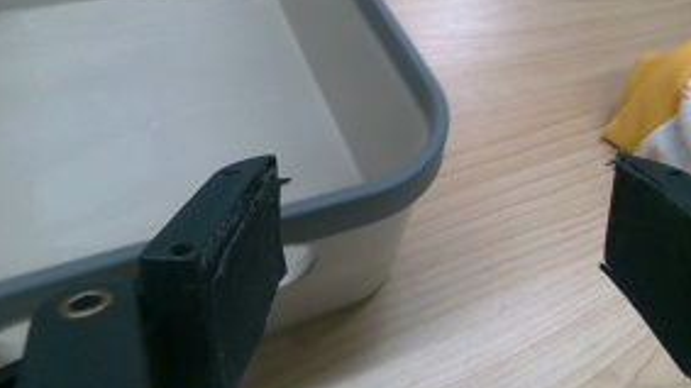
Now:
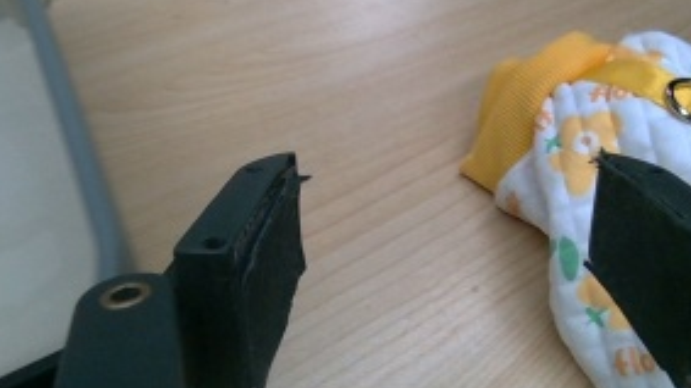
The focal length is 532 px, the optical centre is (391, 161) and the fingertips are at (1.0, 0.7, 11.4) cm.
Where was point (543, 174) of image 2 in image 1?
[689, 129]
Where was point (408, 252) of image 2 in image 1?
[562, 186]
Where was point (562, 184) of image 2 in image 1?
out of view
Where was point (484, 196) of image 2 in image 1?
[622, 155]
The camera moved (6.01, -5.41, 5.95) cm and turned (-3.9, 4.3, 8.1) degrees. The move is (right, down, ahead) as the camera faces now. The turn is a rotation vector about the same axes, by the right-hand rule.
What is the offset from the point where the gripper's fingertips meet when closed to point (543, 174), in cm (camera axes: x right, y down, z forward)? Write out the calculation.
Match in image 1: (689, 129)
Lens distortion: small
Corrected for the turn = (689, 129) rotated by (3.9, -4.3, -8.1) degrees = (631, 57)
Parallax in y = 57 - 174 = -117 px
Pixels from centre = 57 - 161 = -104 px
Depth = (focal length * move down - pixels from centre * move ahead) / parallax = (532 * (-5.41) - (-104) * 5.95) / (-117) = (-2878.12 - (-618.8)) / (-117) = -2259.32 / (-117) = 19.3 cm
Right of the camera = (x - centre x) * depth / focal length = (543 - 391) * 19.3 / 532 = 5.5 cm
Down from the camera = (y - centre y) * depth / focal length = (174 - 161) * 19.3 / 532 = 0.5 cm
Offset = (right, down, depth) - fingertips = (5.5, 0.5, 19.3) - (1.0, 0.7, 11.4) = (4.5, -0.2, 7.9) cm
Between the fingers? no
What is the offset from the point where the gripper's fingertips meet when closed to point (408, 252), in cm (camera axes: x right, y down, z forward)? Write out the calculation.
Match in image 1: (562, 186)
Lens distortion: small
Corrected for the turn = (562, 186) rotated by (3.9, -4.3, -8.1) degrees = (518, 129)
Parallax in y = 129 - 252 = -123 px
Pixels from centre = 129 - 161 = -32 px
Depth = (focal length * move down - pixels from centre * move ahead) / parallax = (532 * (-5.41) - (-32) * 5.95) / (-123) = (-2878.12 - (-190.4)) / (-123) = -2687.72 / (-123) = 21.9 cm
Right of the camera = (x - centre x) * depth / focal length = (408 - 391) * 21.9 / 532 = 0.7 cm
Down from the camera = (y - centre y) * depth / focal length = (252 - 161) * 21.9 / 532 = 3.7 cm
Offset = (right, down, depth) - fingertips = (0.7, 3.7, 21.9) - (1.0, 0.7, 11.4) = (-0.3, 3.0, 10.5) cm
Between the fingers? no
